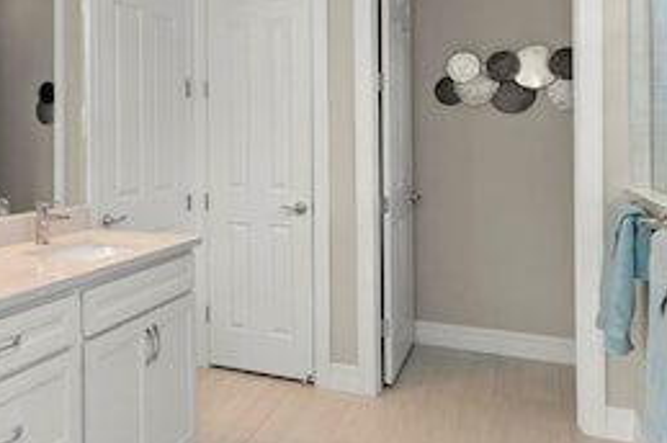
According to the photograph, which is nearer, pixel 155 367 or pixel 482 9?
pixel 155 367

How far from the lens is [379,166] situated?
3.32 m

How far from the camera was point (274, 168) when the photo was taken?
341cm

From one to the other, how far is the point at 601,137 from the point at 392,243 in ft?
3.43

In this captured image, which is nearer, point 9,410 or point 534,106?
point 9,410

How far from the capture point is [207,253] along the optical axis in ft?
11.7

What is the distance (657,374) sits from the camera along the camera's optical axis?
5.80 ft

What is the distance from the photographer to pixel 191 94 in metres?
3.40

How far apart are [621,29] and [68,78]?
2214mm

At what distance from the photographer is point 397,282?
369cm

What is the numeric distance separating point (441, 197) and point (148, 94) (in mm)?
1943

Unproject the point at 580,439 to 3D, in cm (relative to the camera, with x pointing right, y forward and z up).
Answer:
(93, 316, -85)

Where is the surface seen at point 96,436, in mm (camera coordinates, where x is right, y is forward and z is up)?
(-683, 1874, -606)

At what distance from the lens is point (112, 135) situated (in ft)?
8.93

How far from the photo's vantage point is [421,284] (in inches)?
170

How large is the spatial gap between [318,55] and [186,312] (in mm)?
1511

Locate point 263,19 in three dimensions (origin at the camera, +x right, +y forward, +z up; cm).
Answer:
(-37, 332, 104)

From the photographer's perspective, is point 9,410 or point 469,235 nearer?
point 9,410

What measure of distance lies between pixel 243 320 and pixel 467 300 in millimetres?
1388

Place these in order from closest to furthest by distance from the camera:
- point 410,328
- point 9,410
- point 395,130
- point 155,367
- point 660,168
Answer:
point 9,410, point 155,367, point 660,168, point 395,130, point 410,328

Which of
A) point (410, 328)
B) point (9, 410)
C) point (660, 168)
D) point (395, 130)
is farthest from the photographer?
point (410, 328)

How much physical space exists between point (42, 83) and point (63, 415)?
1.21 m

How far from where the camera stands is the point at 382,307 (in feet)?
11.3
